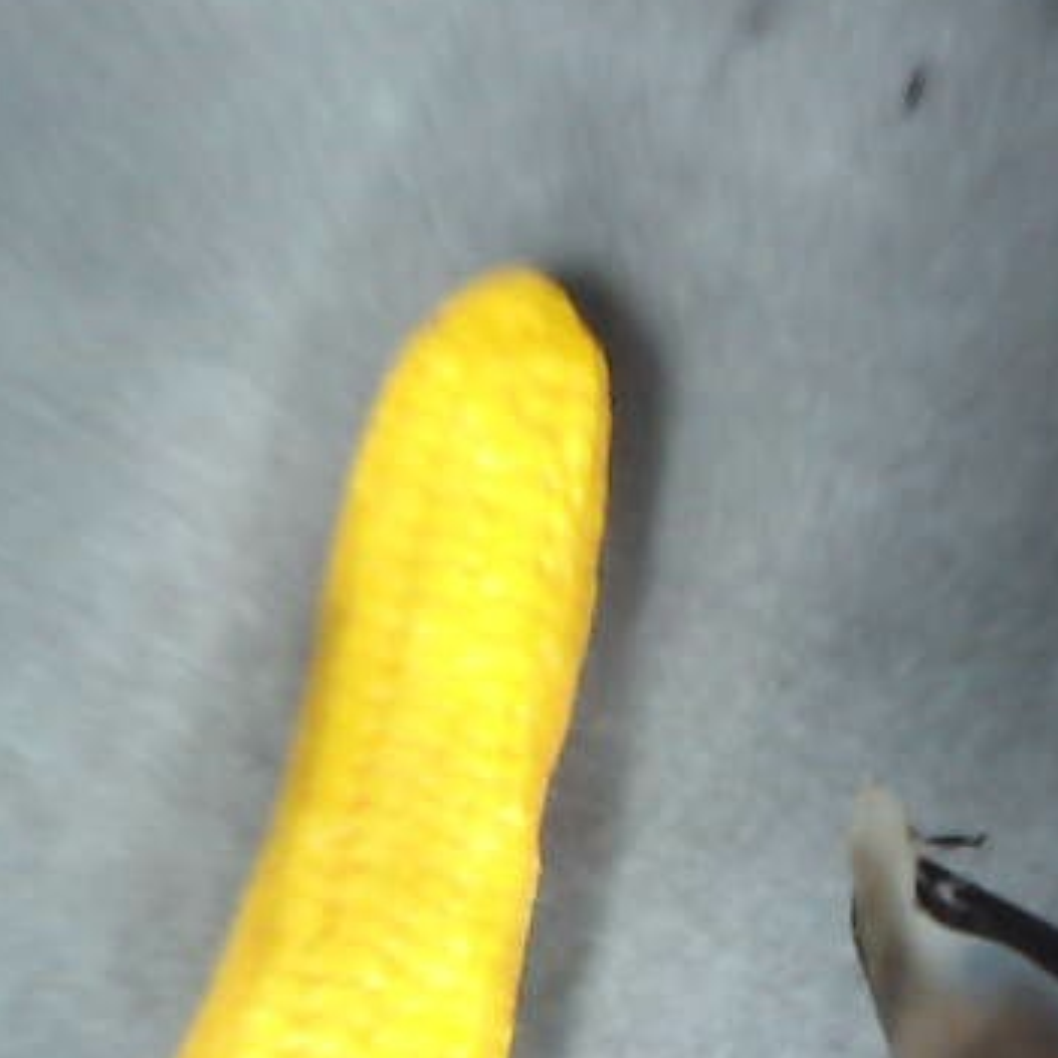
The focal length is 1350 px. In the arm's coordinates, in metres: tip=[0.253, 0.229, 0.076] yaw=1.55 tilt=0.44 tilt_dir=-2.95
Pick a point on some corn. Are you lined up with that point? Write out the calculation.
Corn: pixel (417, 761)
Where the gripper would land: (415, 835)
Gap right in the picture ≈ 0.000 m
Gap up in the picture ≈ 0.009 m
Picture right, in the arm's axes = (cos(yaw), sin(yaw)) = (cos(1.55), sin(1.55)) = (0.021, 1.000)
Picture up, in the arm's axes = (-sin(yaw), cos(yaw)) = (-1.000, 0.021)
Move = gap right × picture right + gap up × picture up = 0.000 × (0.021, 1.000) + 0.009 × (-1.000, 0.021) = (-0.009, 0.000) m
Target = tip + move = (0.253, 0.229) + (-0.009, 0.000) = (0.244, 0.229) m
Distance to move = √((-0.009)² + 0.000²) = 0.009 m
Lined up (within 0.02 m)? 0.009 < 0.02, so yes
